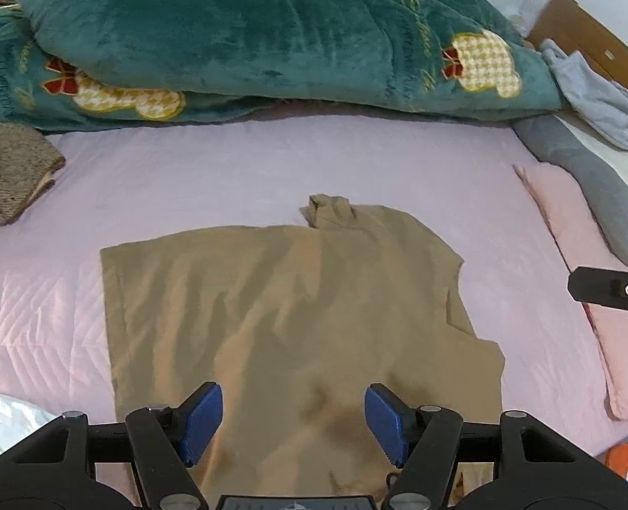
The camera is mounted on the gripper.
Question: Please tell me the depth of the spot at pixel 242,393 as seen from the camera. I need it in cm.
Answer: 47.5

Question: Please tell me the depth of the spot at pixel 552,108 as seen from the camera. I need it in cm.
Answer: 100.3

Question: Please tell me the depth of the spot at pixel 329,475 as seen from the camera. I need it in cm.
Answer: 44.6

Question: Please tell me the depth of the spot at pixel 129,317 as seen from the camera. I need it in cm.
Answer: 50.4

Question: Please tell me the depth of the spot at pixel 314,491 as seen from the camera. I need it in cm.
Answer: 42.9

Question: Please tell me the depth of the spot at pixel 426,6 as seen from the camera. I need it in cm.
Answer: 82.0

